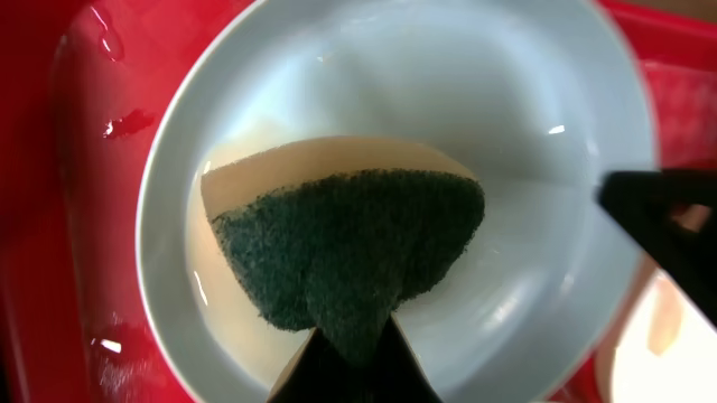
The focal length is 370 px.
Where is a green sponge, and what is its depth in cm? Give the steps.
Position in the image: (344, 242)
Opposite edges: (267, 318), (397, 169)
Size in pixels = √((397 − 267)² + (318 − 169)²) = 198 px
Actual size ≈ 4.0 cm
Depth = focal length × actual size / size in pixels = 370 × 4.0 / 198 = 7.5 cm
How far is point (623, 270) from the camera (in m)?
0.157
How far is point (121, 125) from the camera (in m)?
0.108
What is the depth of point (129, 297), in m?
0.122
